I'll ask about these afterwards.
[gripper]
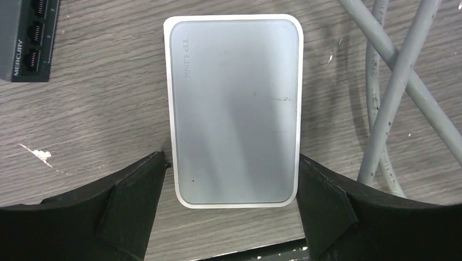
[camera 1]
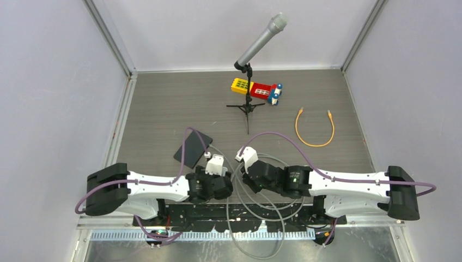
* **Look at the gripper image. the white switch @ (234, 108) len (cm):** 10.0
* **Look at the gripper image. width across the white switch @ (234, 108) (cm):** 6.7
